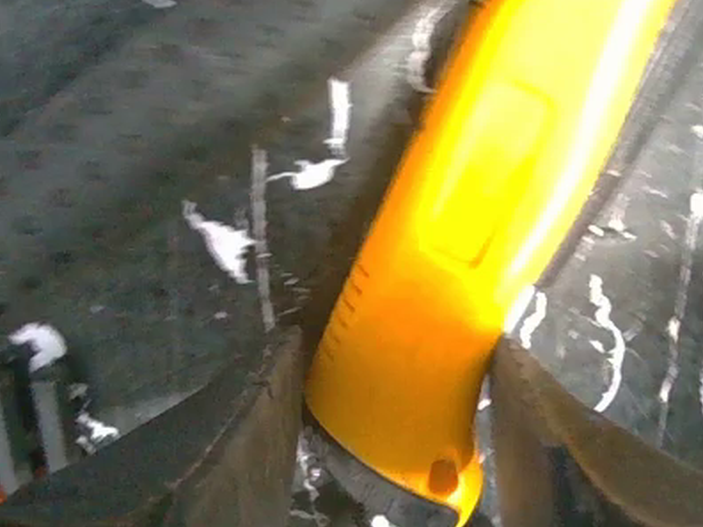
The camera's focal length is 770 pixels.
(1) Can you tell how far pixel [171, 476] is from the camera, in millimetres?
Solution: Close to 80mm.
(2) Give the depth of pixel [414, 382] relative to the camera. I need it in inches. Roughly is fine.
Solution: Around 5in.
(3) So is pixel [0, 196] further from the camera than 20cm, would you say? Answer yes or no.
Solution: no
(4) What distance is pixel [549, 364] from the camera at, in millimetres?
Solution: Maybe 168mm.
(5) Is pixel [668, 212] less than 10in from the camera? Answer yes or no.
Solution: yes
